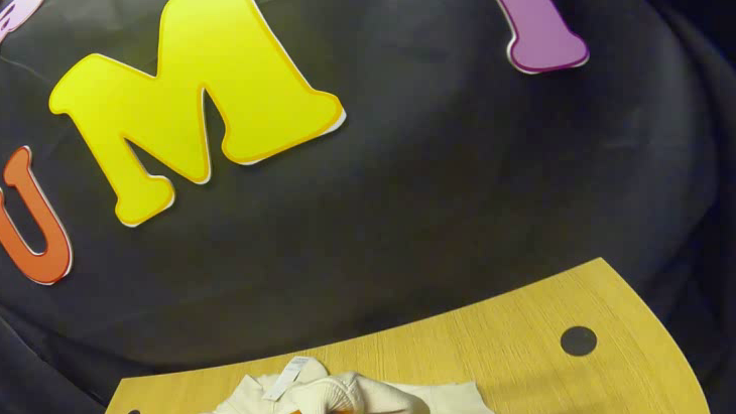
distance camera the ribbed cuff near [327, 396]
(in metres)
0.120 m, roughly.
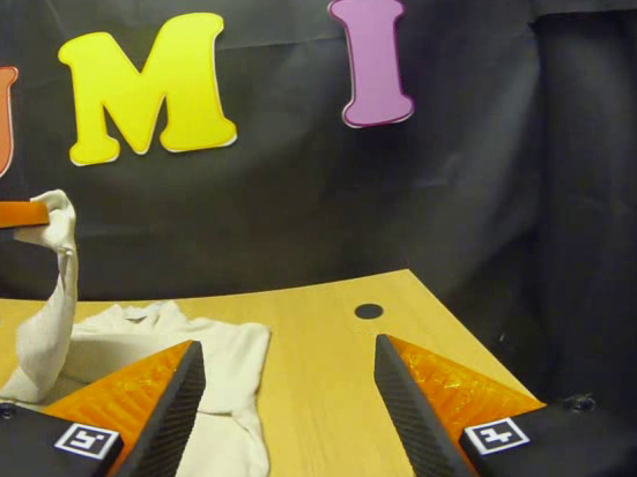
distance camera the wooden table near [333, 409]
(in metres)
0.439 m, roughly.
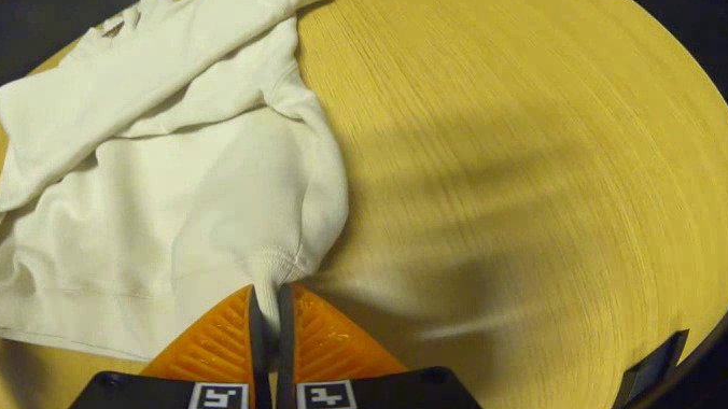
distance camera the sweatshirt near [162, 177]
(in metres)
0.223 m, roughly.
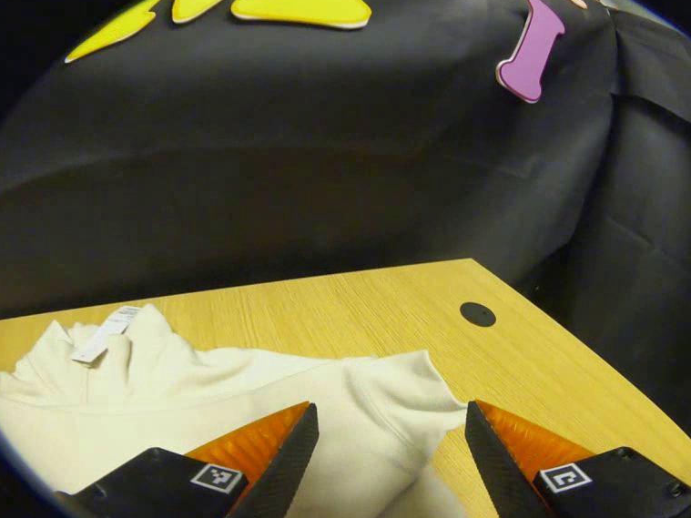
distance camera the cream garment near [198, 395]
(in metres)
0.189 m, roughly.
